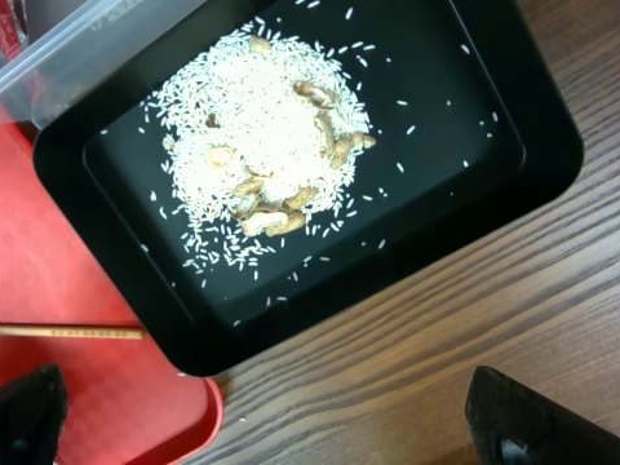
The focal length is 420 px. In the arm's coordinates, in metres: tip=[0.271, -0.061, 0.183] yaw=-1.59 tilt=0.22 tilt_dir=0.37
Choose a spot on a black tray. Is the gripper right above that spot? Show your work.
Black tray: pixel (452, 200)
Where the gripper would land: (291, 220)
Offset right in the picture ≈ 0.103 m
Offset up in the picture ≈ 0.015 m
Picture right, in the arm's axes = (cos(yaw), sin(yaw)) = (cos(-1.59), sin(-1.59)) = (-0.019, -1.000)
Picture up, in the arm's axes = (-sin(yaw), cos(yaw)) = (1.000, -0.019)
Move = offset right × picture right + offset up × picture up = 0.103 × (-0.019, -1.000) + 0.015 × (1.000, -0.019) = (0.013, -0.103) m
Goal = tip + move = (0.271, -0.061) + (0.013, -0.103) = (0.284, -0.164) m
Length of the move = √(0.013² + (-0.103)²) = 0.104 m
Lined up (within 0.02 m)? 0.104 ≥ 0.02, so no
